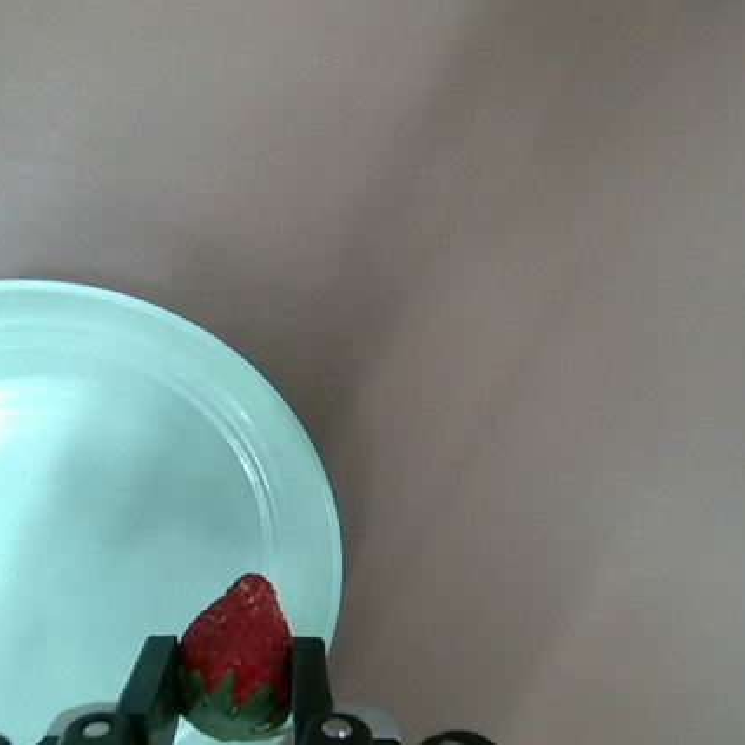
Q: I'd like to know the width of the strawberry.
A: Around 1.0 in
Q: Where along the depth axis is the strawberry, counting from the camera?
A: Around 5.8 in
